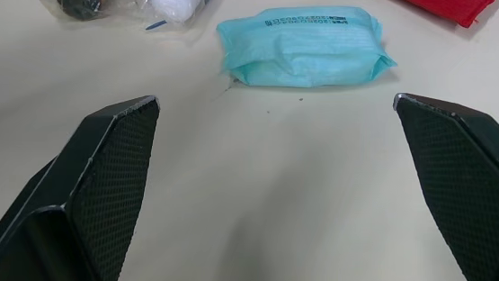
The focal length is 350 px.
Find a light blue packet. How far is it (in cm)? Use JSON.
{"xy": [296, 47], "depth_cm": 21.2}
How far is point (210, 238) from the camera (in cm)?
13.6
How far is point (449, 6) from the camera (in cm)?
26.5
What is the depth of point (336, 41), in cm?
21.4
